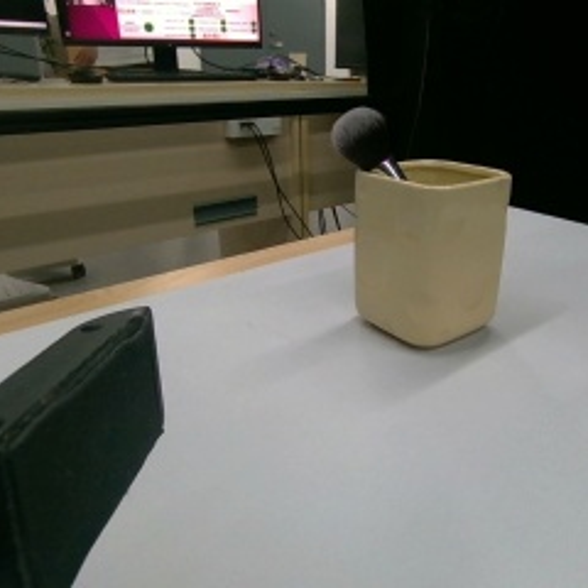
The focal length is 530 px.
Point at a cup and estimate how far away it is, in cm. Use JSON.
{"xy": [429, 216], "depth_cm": 31.0}
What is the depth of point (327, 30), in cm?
312.1
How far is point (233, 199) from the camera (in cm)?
159.9
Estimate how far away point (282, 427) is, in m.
0.276
